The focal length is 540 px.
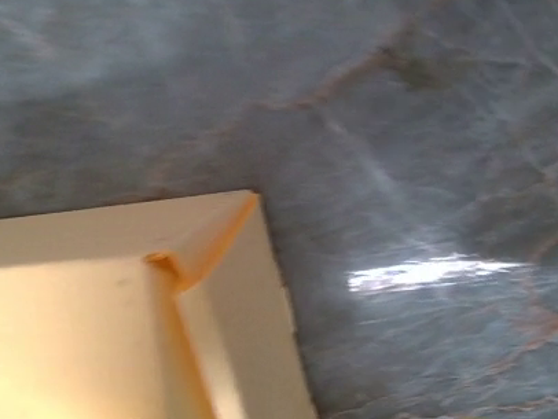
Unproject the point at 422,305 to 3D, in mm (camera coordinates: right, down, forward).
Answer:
(34, 23, 125)

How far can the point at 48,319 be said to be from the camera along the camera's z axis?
10.0cm

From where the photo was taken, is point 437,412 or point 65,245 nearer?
point 65,245

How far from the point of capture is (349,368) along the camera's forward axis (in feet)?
0.456

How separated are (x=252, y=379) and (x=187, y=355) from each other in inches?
0.68

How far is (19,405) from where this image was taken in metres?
0.107

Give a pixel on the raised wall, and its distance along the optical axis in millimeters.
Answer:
(245, 329), 109 millimeters

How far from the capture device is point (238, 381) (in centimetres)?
10.2

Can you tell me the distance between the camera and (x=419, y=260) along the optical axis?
0.120 metres

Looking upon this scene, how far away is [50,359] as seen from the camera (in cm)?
10.1

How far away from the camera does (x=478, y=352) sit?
0.410 feet

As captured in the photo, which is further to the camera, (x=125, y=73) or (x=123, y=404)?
(x=125, y=73)

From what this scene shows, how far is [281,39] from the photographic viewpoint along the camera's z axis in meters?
0.110

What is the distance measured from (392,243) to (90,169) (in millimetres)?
78

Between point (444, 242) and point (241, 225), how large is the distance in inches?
1.76

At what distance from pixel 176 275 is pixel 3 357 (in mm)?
42

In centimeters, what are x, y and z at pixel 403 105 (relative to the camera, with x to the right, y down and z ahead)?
(2.5, -2.1, 10.8)
